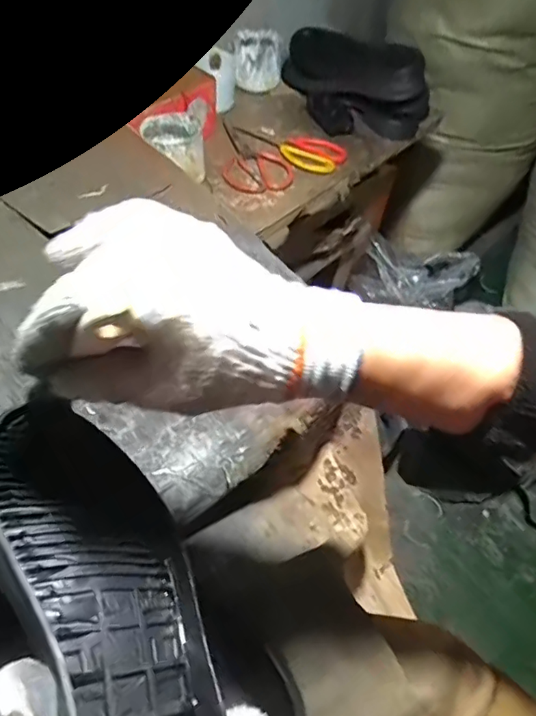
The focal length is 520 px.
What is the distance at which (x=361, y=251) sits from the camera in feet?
4.176

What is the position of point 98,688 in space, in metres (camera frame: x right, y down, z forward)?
(-0.071, 0.138, 0.220)

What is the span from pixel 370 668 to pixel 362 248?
101.8 centimetres

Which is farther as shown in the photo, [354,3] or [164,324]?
[354,3]

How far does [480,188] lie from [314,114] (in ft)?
2.221

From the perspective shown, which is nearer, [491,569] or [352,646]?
[352,646]

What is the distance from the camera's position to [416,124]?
990 millimetres

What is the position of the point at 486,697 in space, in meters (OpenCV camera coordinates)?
(0.156, 0.241, 0.374)

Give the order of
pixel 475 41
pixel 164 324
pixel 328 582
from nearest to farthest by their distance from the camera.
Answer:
pixel 164 324 < pixel 328 582 < pixel 475 41

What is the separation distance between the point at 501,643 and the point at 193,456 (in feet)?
2.383

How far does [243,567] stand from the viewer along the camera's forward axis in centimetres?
43.6

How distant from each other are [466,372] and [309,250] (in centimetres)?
76.8

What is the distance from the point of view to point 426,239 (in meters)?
1.459

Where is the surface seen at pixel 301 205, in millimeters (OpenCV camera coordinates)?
(50, -228, 786)

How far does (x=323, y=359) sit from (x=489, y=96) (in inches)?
48.96

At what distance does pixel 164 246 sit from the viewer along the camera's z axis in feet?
0.847

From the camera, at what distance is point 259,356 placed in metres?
0.252

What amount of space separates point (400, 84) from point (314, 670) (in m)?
0.930

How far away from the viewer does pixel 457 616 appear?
89.4 centimetres

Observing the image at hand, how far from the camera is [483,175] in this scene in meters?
1.410

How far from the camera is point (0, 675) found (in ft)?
0.644

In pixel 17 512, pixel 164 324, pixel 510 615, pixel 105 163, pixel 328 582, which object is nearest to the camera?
pixel 164 324

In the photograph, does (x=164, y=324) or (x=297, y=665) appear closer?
(x=164, y=324)
